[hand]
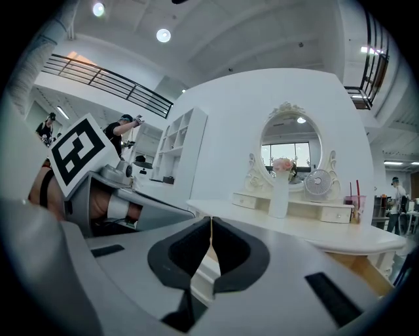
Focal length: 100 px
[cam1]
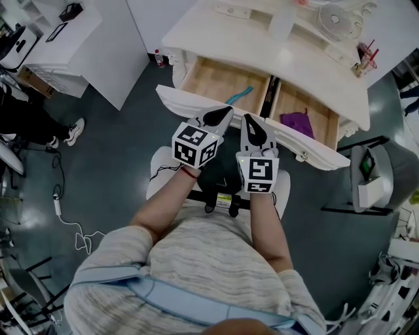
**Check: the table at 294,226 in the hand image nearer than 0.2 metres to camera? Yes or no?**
No.

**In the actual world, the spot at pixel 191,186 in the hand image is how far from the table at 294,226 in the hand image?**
1.13 metres.

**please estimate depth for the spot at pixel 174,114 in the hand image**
2.66 metres.

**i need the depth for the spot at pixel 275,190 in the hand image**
0.46 metres.

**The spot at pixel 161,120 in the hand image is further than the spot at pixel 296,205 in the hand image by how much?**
2.58 metres.

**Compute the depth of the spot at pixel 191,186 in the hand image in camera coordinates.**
1.25 metres.

